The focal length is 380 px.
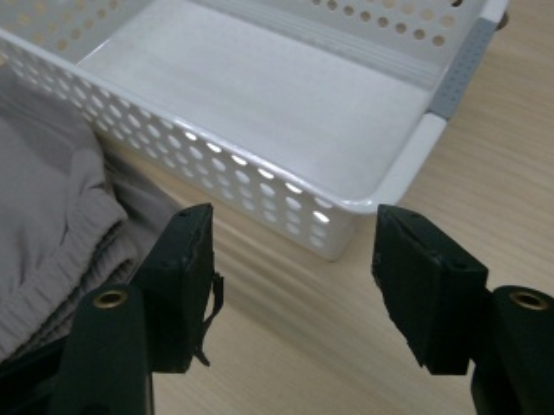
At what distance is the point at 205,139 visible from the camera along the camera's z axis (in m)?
0.178

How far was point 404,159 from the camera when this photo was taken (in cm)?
16.1

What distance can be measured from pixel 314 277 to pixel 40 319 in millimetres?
145

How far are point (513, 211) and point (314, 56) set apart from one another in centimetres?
18.8

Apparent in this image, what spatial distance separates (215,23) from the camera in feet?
1.103

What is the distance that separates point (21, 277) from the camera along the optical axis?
195 mm

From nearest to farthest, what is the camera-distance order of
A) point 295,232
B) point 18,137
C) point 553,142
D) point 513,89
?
point 295,232, point 18,137, point 553,142, point 513,89

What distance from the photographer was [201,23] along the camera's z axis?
33.7cm

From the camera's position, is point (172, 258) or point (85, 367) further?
point (172, 258)

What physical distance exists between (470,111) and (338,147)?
10.5cm

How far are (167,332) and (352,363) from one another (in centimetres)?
15.3

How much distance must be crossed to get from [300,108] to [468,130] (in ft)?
0.397

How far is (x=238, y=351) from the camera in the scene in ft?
0.661

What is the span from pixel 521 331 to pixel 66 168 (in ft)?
0.822

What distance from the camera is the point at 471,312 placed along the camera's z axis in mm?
72

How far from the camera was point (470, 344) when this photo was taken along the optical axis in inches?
2.89

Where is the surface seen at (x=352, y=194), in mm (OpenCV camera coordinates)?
(49, -8, 248)

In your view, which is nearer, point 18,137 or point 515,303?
point 515,303

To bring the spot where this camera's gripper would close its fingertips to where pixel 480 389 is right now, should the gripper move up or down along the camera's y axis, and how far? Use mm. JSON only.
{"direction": "down", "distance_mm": 26}

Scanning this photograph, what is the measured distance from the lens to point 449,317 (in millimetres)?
72

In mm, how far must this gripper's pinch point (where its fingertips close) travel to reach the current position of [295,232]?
102

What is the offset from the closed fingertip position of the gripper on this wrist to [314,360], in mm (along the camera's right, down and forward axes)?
(16, 75, 87)

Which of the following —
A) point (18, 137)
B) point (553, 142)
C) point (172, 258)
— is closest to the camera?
point (172, 258)

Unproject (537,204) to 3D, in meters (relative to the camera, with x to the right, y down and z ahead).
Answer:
(0.164, -0.002, 0.244)

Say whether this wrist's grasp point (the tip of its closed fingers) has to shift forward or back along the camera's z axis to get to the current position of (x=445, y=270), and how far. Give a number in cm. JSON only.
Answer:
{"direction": "back", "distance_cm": 4.2}

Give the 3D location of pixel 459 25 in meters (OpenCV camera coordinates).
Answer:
(0.128, -0.129, 0.269)

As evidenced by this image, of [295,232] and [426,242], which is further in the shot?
[295,232]
